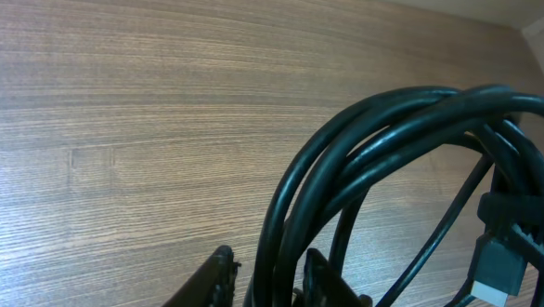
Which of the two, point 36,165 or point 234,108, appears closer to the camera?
point 36,165

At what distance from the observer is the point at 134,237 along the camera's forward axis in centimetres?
28.3

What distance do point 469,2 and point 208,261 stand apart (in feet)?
2.573

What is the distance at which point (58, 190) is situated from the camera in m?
0.275

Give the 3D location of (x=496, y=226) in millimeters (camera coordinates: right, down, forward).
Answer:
(103, 34, 137)

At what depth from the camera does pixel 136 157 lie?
310 mm

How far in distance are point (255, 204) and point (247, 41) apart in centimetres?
22.7

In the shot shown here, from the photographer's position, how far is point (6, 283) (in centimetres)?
23.8

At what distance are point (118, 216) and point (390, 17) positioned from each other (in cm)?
56.4

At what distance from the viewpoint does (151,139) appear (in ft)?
1.057

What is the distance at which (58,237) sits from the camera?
0.858ft

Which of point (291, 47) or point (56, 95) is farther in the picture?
point (291, 47)

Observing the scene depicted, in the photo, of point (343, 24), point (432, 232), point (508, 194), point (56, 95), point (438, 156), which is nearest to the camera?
point (508, 194)

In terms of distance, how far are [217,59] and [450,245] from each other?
411 mm

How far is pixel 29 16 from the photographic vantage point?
0.322 m

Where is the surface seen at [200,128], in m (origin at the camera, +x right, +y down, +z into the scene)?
(-0.082, -0.028, 0.347)

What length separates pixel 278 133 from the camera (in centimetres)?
38.3

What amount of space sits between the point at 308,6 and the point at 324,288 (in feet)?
1.662

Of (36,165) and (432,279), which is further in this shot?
(432,279)

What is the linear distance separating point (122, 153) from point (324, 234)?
0.789 feet

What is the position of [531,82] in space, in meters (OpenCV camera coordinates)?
(0.595, -0.163, 0.682)

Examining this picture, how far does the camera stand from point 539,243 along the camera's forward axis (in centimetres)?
12.5

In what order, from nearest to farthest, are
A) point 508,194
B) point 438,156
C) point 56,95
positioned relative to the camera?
point 508,194, point 56,95, point 438,156
